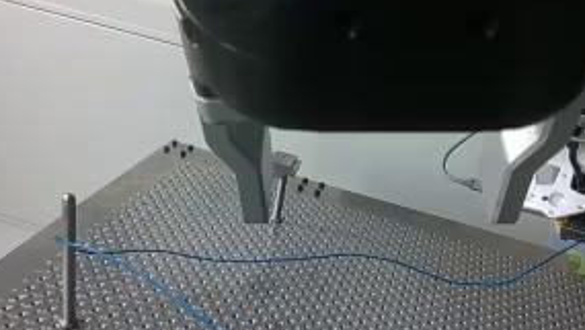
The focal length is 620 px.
From this vantage point, how far off is the spot at pixel [101, 267]? No need to be exact.

Around 767 millimetres.

Please determine whether the spot at pixel [493, 283] is closer to the camera than the spot at pixel [571, 169].

No.

Tell me the distance from the viewpoint to the spot at pixel [163, 68]. No need to be exact.

Around 1574 millimetres.

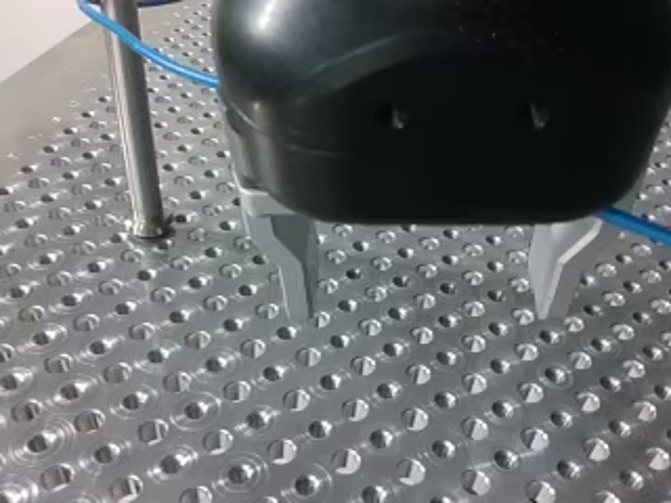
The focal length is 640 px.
From this vantage point, how far off is the spot at pixel [198, 47]? No need to be exact.

Around 448 millimetres.

Please determine whether the spot at pixel [479, 294] is closer to the camera than the spot at pixel [657, 411].

No.

Tell me the distance from the viewpoint to the spot at pixel [152, 187]. No need to be exact.

Around 266 millimetres.

